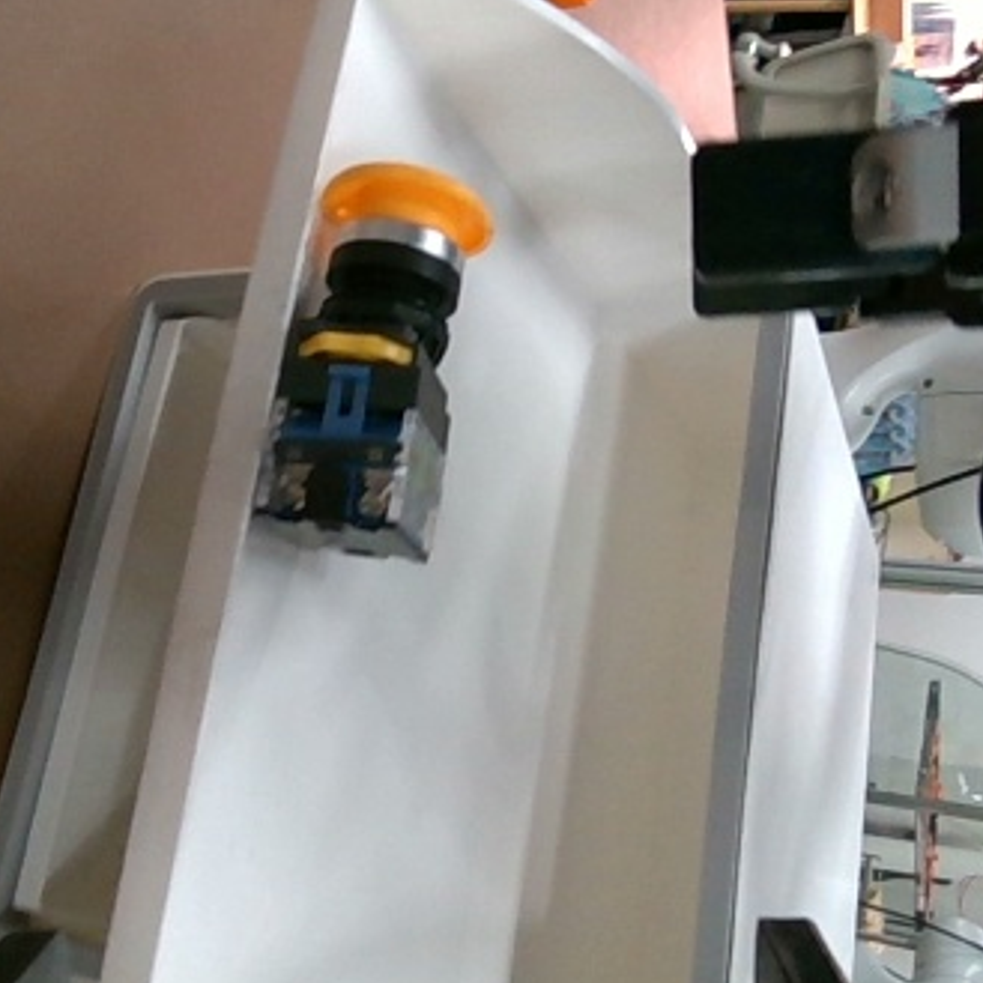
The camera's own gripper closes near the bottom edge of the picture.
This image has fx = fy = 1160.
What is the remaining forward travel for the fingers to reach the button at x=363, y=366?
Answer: 10.4 cm
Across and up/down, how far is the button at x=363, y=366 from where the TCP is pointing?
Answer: 1.9 cm to the left, 8.6 cm up
